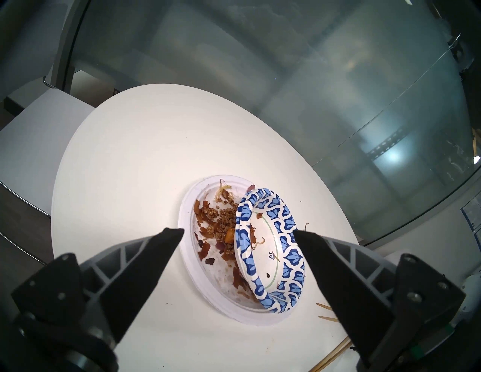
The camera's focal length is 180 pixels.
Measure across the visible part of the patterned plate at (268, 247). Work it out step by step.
Physical size: about 16.8 cm
Edges: (252, 189), (283, 312)
Size in the image = sqrt((283 - 252)^2 + (312 - 189)^2) = 127 px
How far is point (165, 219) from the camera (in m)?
0.249
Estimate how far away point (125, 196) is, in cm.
23.0
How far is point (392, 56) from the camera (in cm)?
62.3
